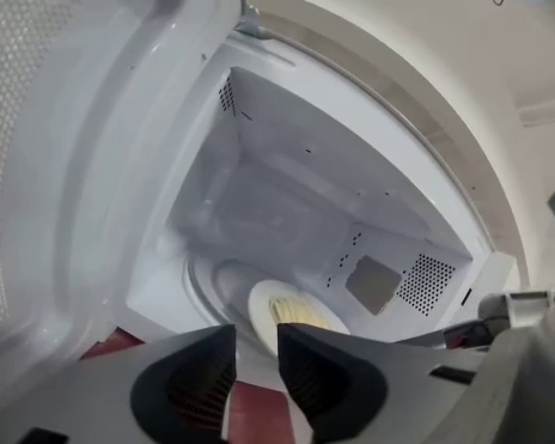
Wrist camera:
Range to point (x=128, y=237)?
(A) 0.130 meters
(B) 0.081 meters
Answer: (B)
quick check: point (x=193, y=232) or point (x=169, y=333) closer to cam?
(A) point (x=193, y=232)
(B) point (x=169, y=333)
Answer: (B)
Depth reading at point (x=278, y=399)?
(A) 0.090 meters
(B) 0.040 meters
(C) 0.060 meters
(D) 0.134 meters
Answer: (D)
the depth at point (x=191, y=257)?
(A) 0.136 meters
(B) 0.204 meters
Answer: (B)
Do you think point (x=348, y=128) or point (x=257, y=190) is closer to the camera?
(A) point (x=348, y=128)
(B) point (x=257, y=190)
Answer: (A)
Point (x=257, y=190) to point (x=278, y=399), how far?
(A) 0.463 meters
(B) 0.233 meters
(C) 0.328 meters
(D) 0.653 meters
Answer: (C)
